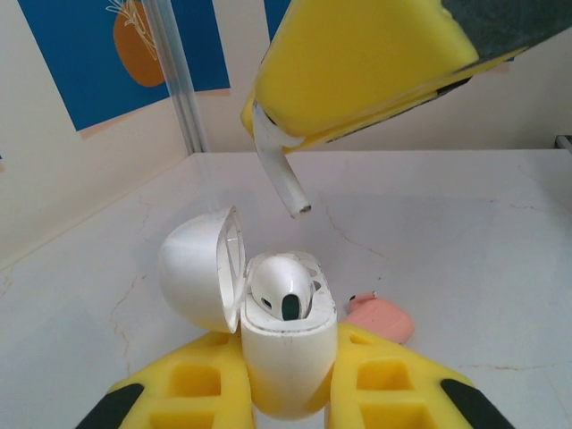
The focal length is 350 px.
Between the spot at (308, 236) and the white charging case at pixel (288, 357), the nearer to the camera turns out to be the white charging case at pixel (288, 357).
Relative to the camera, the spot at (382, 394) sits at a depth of 5.9 cm.
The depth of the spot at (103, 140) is 63.9 cm.
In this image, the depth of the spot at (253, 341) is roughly 6.7 cm.
